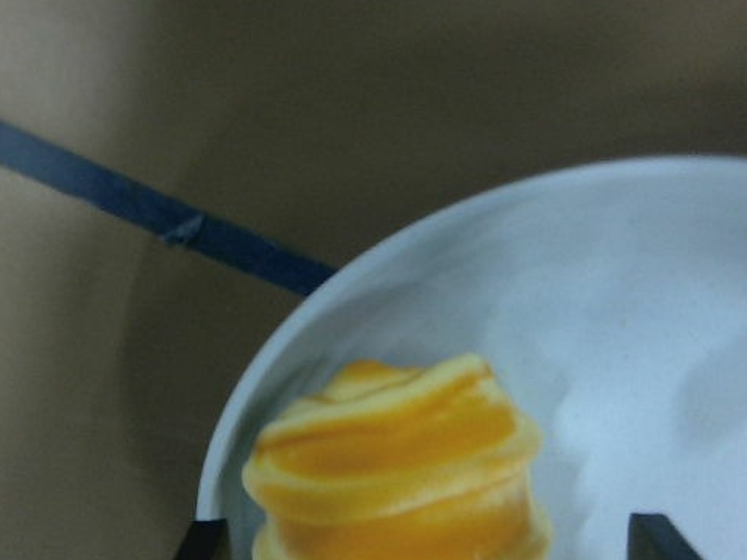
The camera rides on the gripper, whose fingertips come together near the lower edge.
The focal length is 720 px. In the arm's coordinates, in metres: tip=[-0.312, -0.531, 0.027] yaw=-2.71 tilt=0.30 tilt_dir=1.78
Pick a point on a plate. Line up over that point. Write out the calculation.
Plate: pixel (663, 306)
Going straight down, the gripper lands at: (423, 540)
Gap right in the image ≈ 0.054 m
Gap up in the image ≈ 0.046 m
Image right, in the arm's axes = (cos(yaw), sin(yaw)) = (cos(-2.71), sin(-2.71)) = (-0.908, -0.418)
Image up, in the arm's axes = (-sin(yaw), cos(yaw)) = (0.418, -0.908)
Move = gap right × image right + gap up × image up = 0.054 × (-0.908, -0.418) + 0.046 × (0.418, -0.908) = (-0.030, -0.064) m
Target = tip + move = (-0.312, -0.531) + (-0.030, -0.064) = (-0.342, -0.595) m
Distance to move = √((-0.030)² + (-0.064)²) = 0.071 m
Lined up before the move (within 0.02 m)? 0.071 ≥ 0.02, so no
